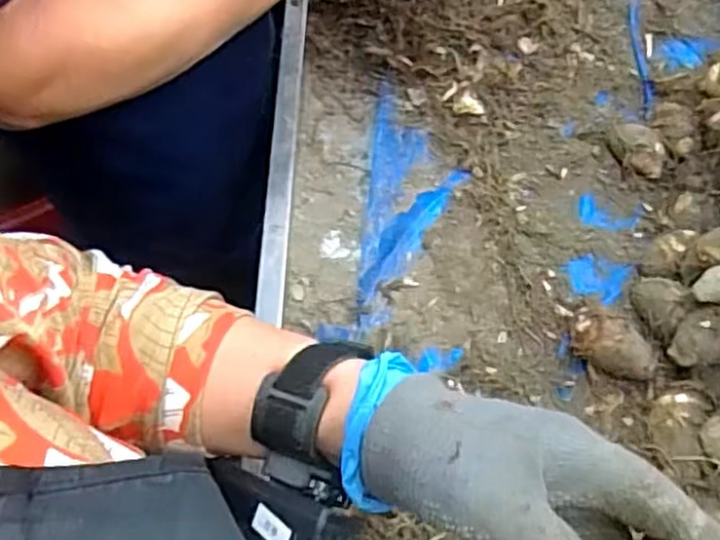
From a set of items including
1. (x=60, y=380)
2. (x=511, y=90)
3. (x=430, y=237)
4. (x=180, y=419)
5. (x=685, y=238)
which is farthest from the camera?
(x=511, y=90)

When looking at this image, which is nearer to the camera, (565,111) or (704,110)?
(704,110)

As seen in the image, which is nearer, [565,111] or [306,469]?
[306,469]

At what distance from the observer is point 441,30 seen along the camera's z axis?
25.55 inches

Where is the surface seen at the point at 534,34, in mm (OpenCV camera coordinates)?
(170, -227, 659)

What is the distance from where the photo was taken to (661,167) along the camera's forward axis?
57.2 cm

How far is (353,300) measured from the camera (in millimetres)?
554

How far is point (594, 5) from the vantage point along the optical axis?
2.228ft

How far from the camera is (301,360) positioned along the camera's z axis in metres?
0.324

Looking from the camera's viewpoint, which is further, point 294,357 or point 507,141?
point 507,141

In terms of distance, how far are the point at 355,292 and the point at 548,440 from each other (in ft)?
1.012

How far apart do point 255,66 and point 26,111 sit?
0.749 feet

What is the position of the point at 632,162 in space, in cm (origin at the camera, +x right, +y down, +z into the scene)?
(23.5, -9.3, 57.2)

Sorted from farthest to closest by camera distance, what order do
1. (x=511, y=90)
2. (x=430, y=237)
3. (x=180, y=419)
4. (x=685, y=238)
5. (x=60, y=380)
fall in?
(x=511, y=90)
(x=430, y=237)
(x=685, y=238)
(x=180, y=419)
(x=60, y=380)

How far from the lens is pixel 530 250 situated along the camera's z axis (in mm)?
550

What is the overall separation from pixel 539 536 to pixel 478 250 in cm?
33.7

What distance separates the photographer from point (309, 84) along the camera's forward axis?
26.39 inches

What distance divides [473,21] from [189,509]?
527 mm

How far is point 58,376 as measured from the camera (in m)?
0.306

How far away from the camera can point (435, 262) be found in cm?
56.4

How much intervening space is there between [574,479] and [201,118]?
431 mm

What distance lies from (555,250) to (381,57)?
25.7 cm

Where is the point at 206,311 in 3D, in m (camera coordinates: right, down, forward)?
(-0.072, 0.020, 0.356)
